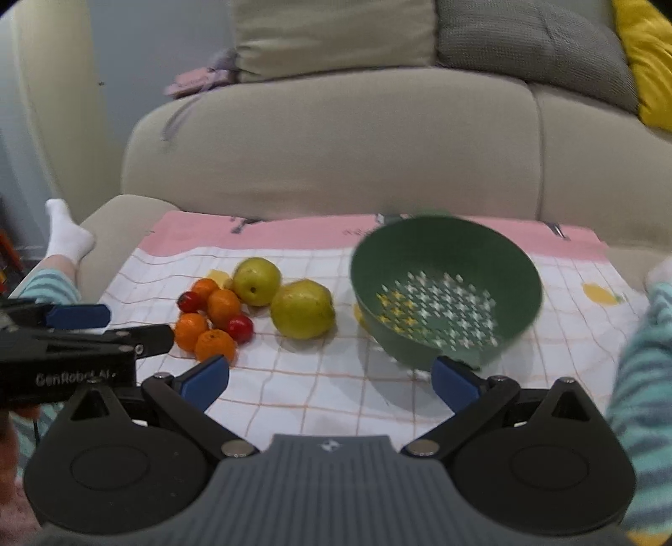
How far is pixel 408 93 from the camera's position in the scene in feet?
1.554

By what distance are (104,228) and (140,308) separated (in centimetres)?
28.1

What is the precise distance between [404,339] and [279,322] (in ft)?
0.462

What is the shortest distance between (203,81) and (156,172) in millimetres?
248

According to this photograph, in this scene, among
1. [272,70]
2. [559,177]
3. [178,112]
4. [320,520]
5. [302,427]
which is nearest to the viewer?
[320,520]

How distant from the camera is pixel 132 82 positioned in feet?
2.246

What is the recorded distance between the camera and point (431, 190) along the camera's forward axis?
520 mm

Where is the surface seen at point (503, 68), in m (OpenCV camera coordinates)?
(0.330, -0.412, 0.430)

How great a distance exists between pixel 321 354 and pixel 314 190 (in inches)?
13.42

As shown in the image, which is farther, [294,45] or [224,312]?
[294,45]

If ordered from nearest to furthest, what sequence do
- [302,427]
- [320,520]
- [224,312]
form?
1. [320,520]
2. [302,427]
3. [224,312]

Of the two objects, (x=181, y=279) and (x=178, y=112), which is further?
(x=178, y=112)

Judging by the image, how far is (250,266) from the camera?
377 millimetres

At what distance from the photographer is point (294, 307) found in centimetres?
32.3

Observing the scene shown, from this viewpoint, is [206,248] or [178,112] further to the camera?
[178,112]

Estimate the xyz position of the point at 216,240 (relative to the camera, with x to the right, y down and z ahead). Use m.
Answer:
(-0.206, -0.076, 0.530)

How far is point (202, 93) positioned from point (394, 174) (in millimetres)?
481

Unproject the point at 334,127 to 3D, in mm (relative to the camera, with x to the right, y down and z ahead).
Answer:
(4, -280, 517)

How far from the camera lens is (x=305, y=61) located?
503mm

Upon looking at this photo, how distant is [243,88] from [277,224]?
318 mm

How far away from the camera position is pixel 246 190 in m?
0.598

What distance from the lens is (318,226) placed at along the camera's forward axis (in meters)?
0.535

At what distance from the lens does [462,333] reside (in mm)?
327
